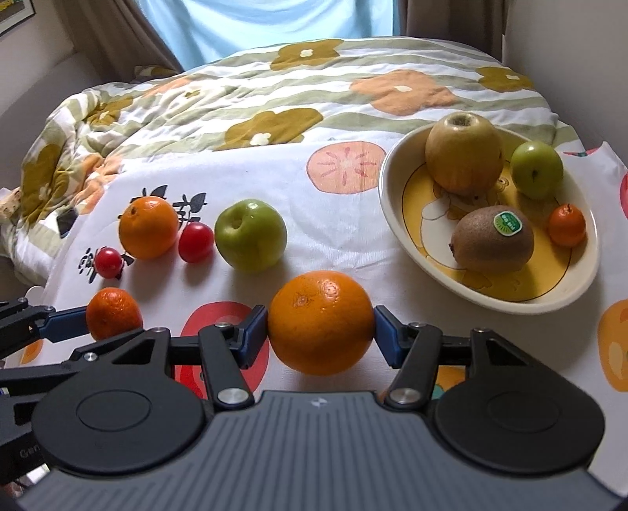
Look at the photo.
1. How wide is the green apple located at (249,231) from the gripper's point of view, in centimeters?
5.1cm
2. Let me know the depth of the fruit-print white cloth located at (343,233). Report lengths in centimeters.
23.4cm
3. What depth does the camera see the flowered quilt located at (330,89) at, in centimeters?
74.3cm
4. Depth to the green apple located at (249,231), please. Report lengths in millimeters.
193mm
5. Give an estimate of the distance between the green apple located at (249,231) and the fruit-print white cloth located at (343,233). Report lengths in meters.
0.078m
